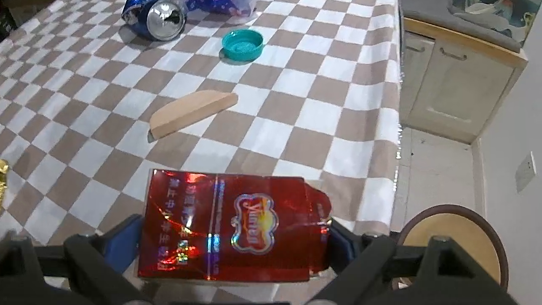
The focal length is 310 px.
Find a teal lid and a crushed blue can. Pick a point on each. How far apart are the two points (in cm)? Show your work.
Teal lid: pixel (243, 44), depth ≈ 37.1 cm
Crushed blue can: pixel (154, 16), depth ≈ 37.5 cm
Gap across the image ≈ 12.2 cm
Depth gap = 37.5 - 37.1 = 0.4 cm
Distance = sqrt(gap across the image^2 + depth gap^2) = sqrt(12.2^2 + 0.4^2) = 12.2 cm
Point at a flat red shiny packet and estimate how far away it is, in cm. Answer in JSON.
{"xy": [232, 226], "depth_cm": 11.3}
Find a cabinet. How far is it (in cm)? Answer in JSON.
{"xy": [453, 85], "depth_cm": 92.2}
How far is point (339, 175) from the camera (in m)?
0.244
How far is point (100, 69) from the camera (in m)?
0.381
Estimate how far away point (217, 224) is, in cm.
11.4
